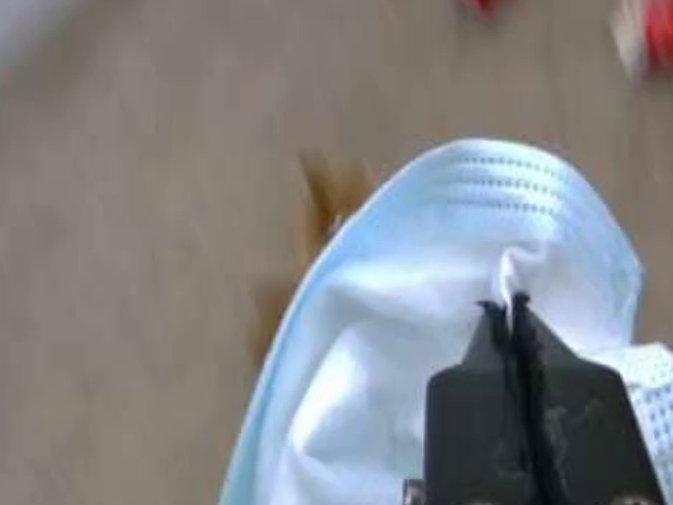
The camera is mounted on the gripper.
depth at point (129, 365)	737 mm
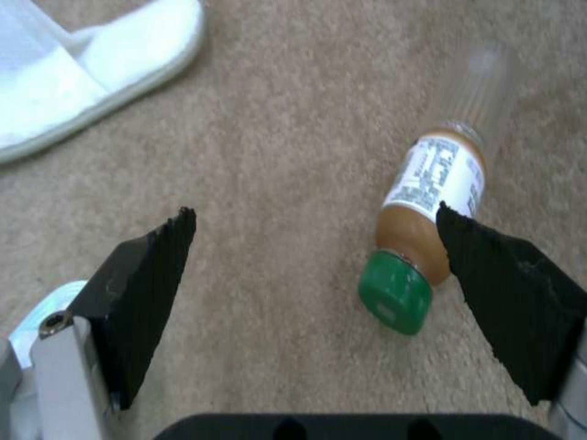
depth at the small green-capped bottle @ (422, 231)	169 mm
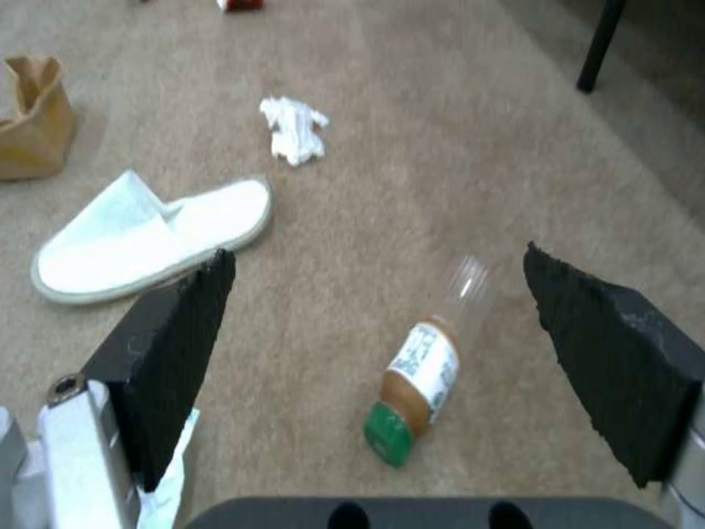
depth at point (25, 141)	488 mm
